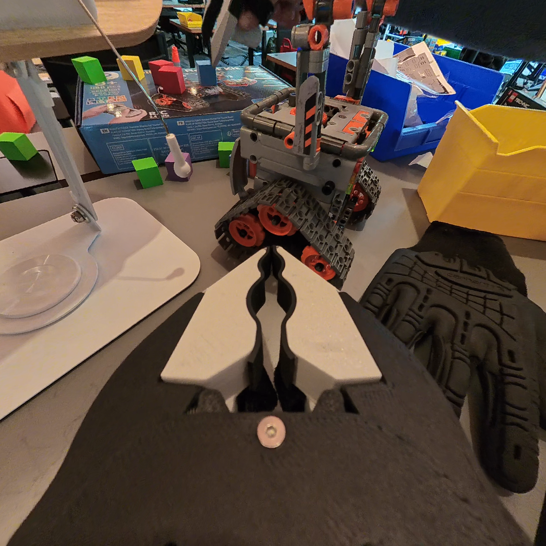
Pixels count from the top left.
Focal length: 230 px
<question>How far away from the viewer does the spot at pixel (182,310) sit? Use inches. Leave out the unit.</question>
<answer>3.4</answer>
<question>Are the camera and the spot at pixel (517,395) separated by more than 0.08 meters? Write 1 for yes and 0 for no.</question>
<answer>1</answer>
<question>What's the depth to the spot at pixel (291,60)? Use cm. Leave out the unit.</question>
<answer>201.7</answer>
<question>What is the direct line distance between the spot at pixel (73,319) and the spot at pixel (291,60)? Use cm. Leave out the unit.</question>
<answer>266.9</answer>
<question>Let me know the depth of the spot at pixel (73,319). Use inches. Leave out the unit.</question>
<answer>7.1</answer>
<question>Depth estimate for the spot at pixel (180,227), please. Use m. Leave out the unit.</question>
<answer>0.254</answer>
